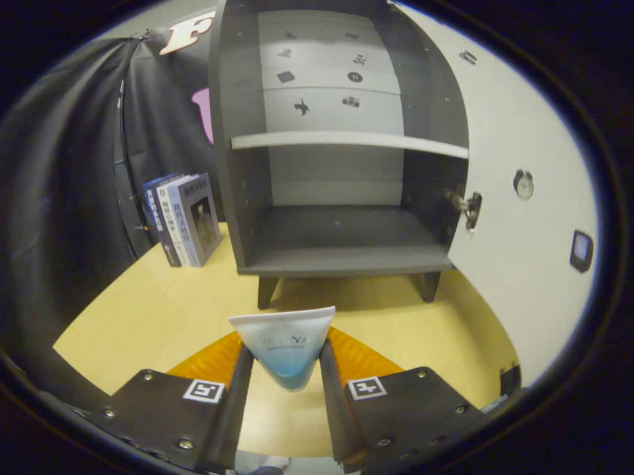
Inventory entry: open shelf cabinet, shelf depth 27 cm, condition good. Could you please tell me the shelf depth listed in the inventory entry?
The listed shelf depth is 27 cm.
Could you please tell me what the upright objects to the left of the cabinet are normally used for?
They are books, which are normally used for reading.
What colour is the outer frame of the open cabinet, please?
Dark grey
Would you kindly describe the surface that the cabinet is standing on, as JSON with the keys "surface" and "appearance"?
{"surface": "tabletop", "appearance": "pale yellow, wood-like"}
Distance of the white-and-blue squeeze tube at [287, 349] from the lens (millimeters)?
103
